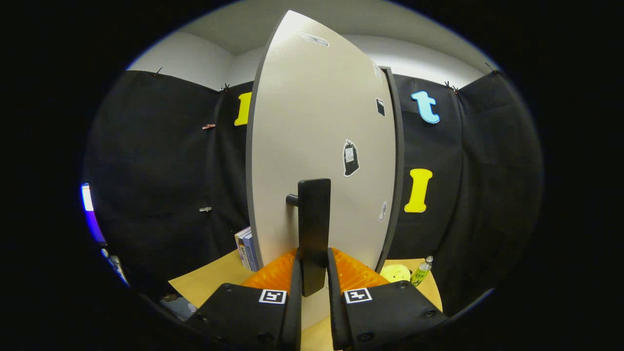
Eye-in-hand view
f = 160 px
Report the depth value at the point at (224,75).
36.0 in

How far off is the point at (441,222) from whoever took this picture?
31.2 in

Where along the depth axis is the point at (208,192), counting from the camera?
37.1 in

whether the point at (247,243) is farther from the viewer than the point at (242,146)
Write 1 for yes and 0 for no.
0

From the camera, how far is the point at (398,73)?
28.3 in

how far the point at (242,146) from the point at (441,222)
56.8 in

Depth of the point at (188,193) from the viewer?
30.9 in

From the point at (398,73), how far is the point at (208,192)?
63.3 in

